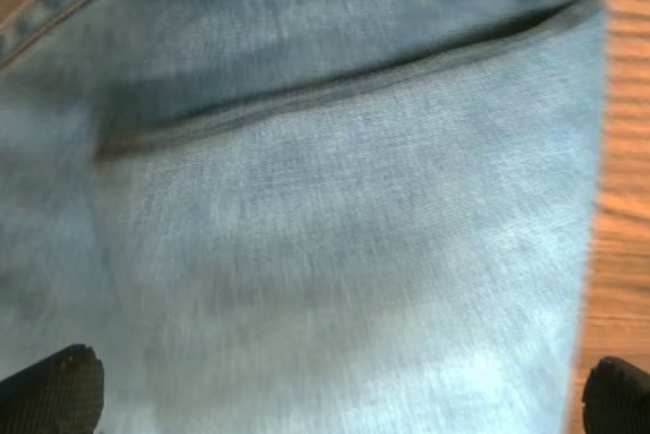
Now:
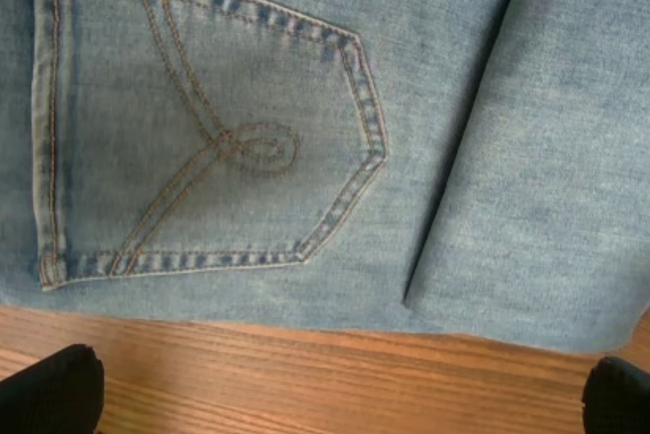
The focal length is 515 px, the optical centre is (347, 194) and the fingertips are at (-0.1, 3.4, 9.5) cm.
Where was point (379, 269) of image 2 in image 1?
out of view
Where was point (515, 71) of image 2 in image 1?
[140, 328]
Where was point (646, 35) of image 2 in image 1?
[303, 211]
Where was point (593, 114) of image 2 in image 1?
[300, 323]
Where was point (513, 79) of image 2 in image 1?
[144, 337]
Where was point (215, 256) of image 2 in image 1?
out of view
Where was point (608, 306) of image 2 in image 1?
out of view
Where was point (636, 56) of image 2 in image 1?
[310, 237]
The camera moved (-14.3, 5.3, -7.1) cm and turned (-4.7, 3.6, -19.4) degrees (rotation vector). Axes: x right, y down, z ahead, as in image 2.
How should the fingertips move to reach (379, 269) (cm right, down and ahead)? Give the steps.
Match in image 1: out of view, so can't triangulate
Depth ≈ 26.2 cm
Right of the camera = (x - centre x) * depth / focal length = (379 - 347) * 26.2 / 515 = 1.6 cm
Down from the camera = (y - centre y) * depth / focal length = (269 - 194) * 26.2 / 515 = 3.8 cm
From the fingertips = (right, down, depth) - fingertips = (1.6, 3.8, 26.2) - (-0.1, 3.4, 9.5) = (1.7, 0.4, 16.7) cm
Between the fingers? no
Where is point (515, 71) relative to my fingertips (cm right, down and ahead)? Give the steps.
Match in image 1: (140, 328)
Lens distortion: small
With the camera's turn undone = (140, 328) rotated by (4.7, -3.6, 19.4) degrees = (78, 205)
Shift in x = 78 - 515 = -437 px
Pixels from centre = 78 - 347 = -269 px
Depth = (focal length * move right - pixels from centre * move ahead) / shift = (515 * (-14.3) - (-269) * (-7.1)) / (-437) = (-7364.5 - 1909.9) / (-437) = -9274.4 / (-437) = 21.2 cm
Right of the camera = (x - centre x) * depth / focal length = (515 - 347) * 21.2 / 515 = 6.9 cm
Down from the camera = (y - centre y) * depth / focal length = (71 - 194) * 21.2 / 515 = -5.1 cm
From the fingertips = (right, down, depth) - fingertips = (6.9, -5.1, 21.2) - (-0.1, 3.4, 9.5) = (7.0, -8.5, 11.7) cm
Between the fingers? no
